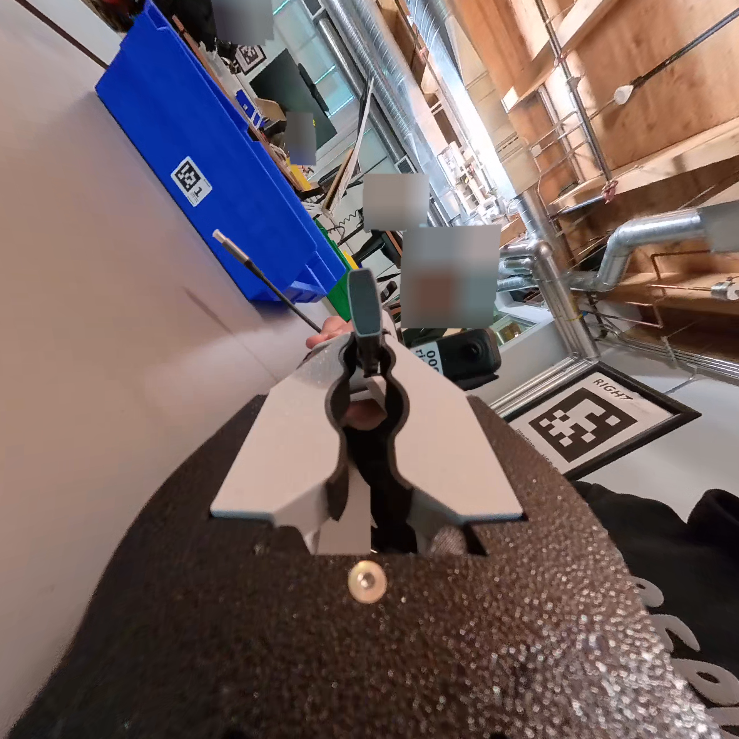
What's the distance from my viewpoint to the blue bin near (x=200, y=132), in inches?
12.5 in
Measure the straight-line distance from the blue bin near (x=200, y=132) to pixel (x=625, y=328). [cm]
472.7 cm
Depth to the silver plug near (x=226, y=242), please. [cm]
26.1 cm
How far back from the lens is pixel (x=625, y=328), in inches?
147.1 in
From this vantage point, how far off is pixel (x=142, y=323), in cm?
19.4 cm
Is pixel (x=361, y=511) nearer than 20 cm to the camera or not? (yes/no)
no
